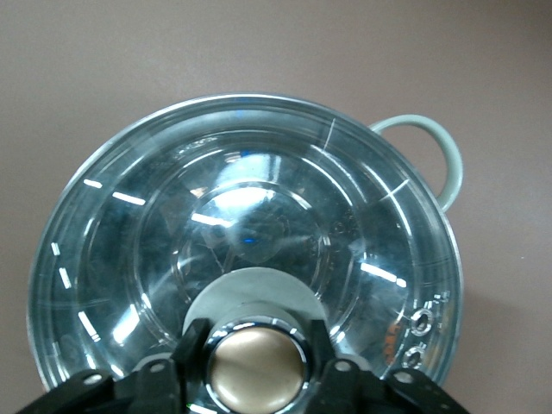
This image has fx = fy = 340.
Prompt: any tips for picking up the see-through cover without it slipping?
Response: grip it firmly by the knob in the middle and lift it slowly and level, since glass can break if dropped.

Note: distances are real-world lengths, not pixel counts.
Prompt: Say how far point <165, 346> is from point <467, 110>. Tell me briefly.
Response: Around 12.9 inches.

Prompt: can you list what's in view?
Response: there's a pot with a clear glass lid, a gold-topped knob, a pale loop handle, black gripper fingers and a plain brownish surface.

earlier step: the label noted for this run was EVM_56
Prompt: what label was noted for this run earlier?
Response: the label noted earlier was EVM_56.

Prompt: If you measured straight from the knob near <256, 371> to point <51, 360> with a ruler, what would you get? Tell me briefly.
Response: 5.0 inches

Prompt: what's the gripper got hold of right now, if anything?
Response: its fingers are on either side of the round gold-topped knob on the lid, so it looks to be gripping or about to grip it.

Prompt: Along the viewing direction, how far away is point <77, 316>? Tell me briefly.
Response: Close to 7.3 inches.

